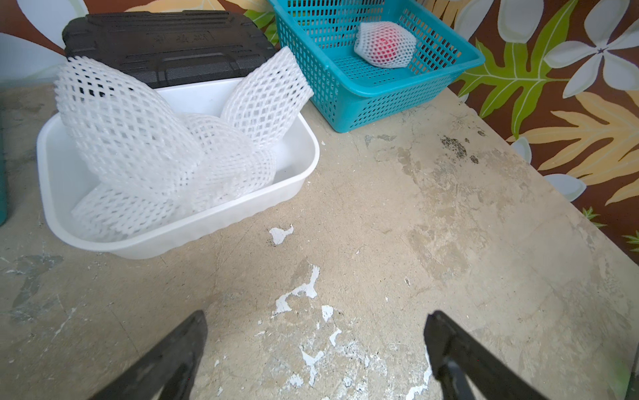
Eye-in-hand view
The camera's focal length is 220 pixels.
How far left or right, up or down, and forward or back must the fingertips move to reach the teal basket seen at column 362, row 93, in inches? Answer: right by 2.3, up by 2.7, forward by 9.8
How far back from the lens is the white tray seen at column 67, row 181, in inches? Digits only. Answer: 7.9
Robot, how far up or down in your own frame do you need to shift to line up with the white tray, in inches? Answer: up by 0.4
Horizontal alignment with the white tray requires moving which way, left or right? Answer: left
